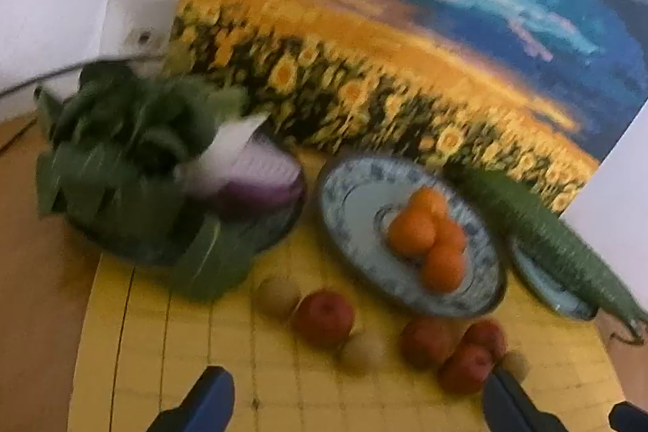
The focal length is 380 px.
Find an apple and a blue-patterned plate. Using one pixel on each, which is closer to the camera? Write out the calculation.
Apple: pixel (325, 316), depth ≈ 20.2 cm
Blue-patterned plate: pixel (359, 189), depth ≈ 31.7 cm
Comparison: 20.2 < 31.7
Closer: apple
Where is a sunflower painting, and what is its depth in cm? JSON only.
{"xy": [428, 4], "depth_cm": 25.4}
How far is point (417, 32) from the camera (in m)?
0.27
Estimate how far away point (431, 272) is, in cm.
26.3
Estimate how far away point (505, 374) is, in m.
0.11
